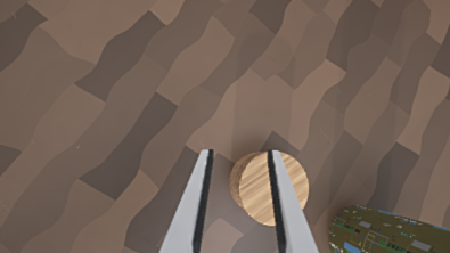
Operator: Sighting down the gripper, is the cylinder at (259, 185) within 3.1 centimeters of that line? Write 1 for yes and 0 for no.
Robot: 0
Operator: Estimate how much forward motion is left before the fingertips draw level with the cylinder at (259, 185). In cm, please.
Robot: Looks like 6.0 centimeters.
